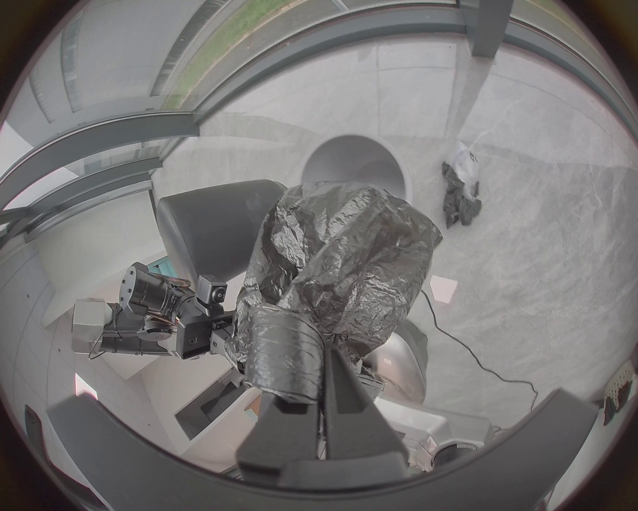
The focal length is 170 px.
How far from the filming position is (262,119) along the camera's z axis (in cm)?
59.3

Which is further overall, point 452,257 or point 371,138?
point 452,257

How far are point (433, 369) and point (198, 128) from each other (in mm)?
1936

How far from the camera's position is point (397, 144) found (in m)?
0.398

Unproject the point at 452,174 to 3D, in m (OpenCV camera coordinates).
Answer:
(0.305, -0.186, 0.310)

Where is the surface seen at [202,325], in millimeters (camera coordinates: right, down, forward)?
(-137, 81, 172)

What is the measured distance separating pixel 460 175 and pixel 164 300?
0.578m

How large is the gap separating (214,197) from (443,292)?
2.510 ft

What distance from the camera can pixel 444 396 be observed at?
62.6cm

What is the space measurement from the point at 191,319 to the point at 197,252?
292 mm

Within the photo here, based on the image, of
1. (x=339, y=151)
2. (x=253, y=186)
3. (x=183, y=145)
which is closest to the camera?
(x=339, y=151)

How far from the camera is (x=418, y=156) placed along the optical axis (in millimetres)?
382

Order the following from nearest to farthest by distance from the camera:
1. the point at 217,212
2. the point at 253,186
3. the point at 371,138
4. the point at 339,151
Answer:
the point at 371,138, the point at 339,151, the point at 217,212, the point at 253,186

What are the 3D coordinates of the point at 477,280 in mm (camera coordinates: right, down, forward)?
(480, 73, 405)

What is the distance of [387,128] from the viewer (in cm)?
39.2

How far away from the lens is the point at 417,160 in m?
0.388

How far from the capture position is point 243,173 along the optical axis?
78.1cm

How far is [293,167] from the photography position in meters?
0.612

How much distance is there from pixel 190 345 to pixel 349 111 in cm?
64.6

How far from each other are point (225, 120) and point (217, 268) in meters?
0.832

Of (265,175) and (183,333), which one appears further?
(265,175)

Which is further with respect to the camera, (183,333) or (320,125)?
(320,125)

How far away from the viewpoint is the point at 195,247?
380mm
